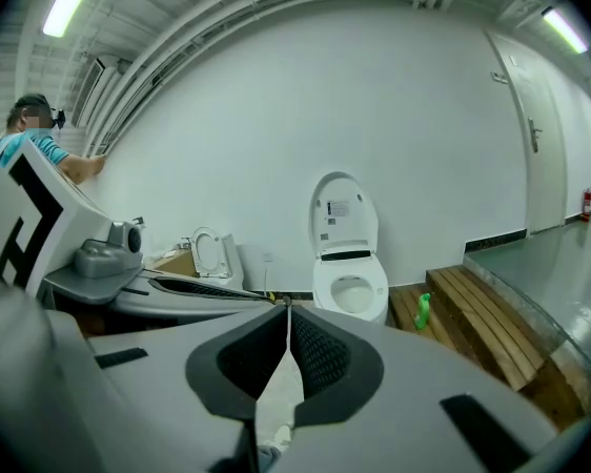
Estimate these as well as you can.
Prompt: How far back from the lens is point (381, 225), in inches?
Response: Depth: 40.2 in.

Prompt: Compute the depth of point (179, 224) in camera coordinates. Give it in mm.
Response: It's roughly 1466 mm from the lens.

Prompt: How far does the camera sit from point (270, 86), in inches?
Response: Around 35.9 in.

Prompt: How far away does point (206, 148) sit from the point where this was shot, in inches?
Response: It's about 46.0 in away.

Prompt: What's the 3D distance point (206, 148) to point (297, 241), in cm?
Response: Around 112.2 cm.

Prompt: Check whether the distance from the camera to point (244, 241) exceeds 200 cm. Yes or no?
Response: no

